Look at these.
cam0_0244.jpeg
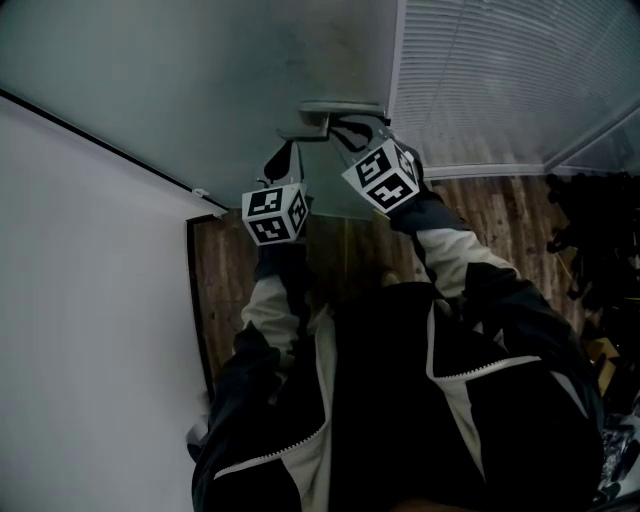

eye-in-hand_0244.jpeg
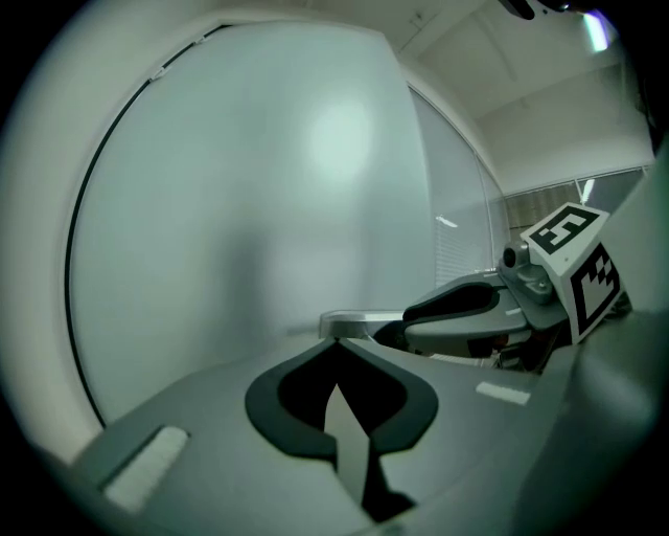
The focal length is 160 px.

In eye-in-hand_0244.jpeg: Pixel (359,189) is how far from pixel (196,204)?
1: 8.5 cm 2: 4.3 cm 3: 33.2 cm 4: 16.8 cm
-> 3
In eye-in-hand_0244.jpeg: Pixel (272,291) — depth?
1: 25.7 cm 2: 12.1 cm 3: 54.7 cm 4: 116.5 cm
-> 1
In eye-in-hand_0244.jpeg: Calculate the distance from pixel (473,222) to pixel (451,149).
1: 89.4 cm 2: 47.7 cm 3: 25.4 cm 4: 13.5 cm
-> 2
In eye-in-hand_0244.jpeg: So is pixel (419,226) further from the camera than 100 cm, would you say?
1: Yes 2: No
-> 2
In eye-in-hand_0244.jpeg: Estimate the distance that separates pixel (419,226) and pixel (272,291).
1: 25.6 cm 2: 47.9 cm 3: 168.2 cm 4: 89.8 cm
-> 2
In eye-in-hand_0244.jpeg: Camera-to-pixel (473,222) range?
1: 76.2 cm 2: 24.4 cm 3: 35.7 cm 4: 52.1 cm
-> 1
